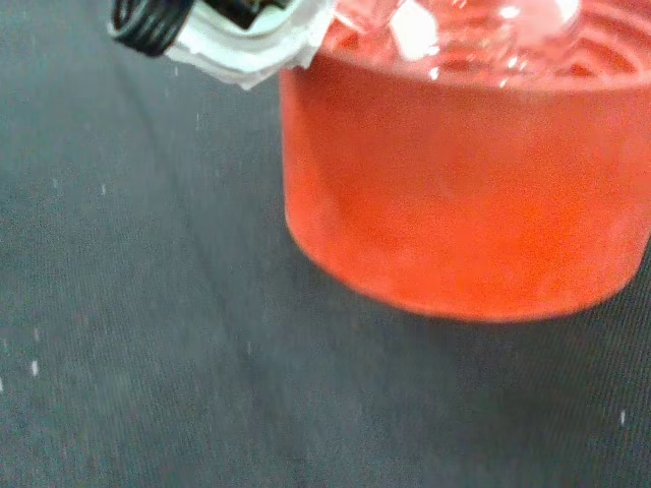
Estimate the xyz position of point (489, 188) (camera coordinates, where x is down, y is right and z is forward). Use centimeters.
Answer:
(-1.0, 2.9, 11.2)

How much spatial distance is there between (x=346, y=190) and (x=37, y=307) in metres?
0.069

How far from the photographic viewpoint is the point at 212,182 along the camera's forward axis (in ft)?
0.572

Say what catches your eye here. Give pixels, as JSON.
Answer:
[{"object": "round-bottom flask", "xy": [458, 25]}]

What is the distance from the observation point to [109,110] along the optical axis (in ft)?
0.709

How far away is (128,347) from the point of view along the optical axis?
12.0 cm

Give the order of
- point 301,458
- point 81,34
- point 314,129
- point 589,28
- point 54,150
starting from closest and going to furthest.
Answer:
point 301,458 < point 314,129 < point 589,28 < point 54,150 < point 81,34

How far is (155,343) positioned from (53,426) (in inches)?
0.92

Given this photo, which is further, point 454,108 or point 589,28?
point 589,28

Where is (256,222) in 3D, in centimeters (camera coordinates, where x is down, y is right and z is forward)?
(-0.6, -1.8, 15.7)

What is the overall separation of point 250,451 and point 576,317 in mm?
72

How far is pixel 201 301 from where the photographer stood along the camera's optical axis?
13.2 centimetres

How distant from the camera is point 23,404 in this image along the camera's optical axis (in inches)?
4.30

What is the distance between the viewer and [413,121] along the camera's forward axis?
10.9 centimetres

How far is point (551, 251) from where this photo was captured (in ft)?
0.394

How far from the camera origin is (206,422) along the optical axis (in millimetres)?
106

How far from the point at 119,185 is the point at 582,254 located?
0.394ft

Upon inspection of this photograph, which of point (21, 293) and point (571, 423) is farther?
point (21, 293)
